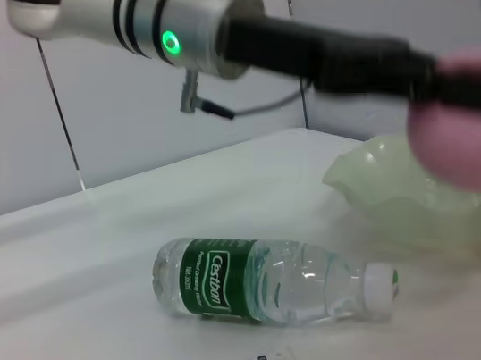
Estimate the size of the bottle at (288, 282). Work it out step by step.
Actual span ≈ 18.0 cm
Edge pixels: (153, 278), (397, 287)
Apparent span = sqrt((397 - 153)^2 + (287 - 278)^2) = 244 px
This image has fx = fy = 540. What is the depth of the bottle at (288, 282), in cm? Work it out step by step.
Depth = focal length * actual span / apparent span = 540 * 18.0 / 244 = 39.8 cm
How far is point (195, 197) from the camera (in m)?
0.71
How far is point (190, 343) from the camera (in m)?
0.40
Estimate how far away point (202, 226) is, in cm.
61.0
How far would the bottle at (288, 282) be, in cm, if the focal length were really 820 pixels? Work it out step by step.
Depth = focal length * actual span / apparent span = 820 * 18.0 / 244 = 60.5 cm
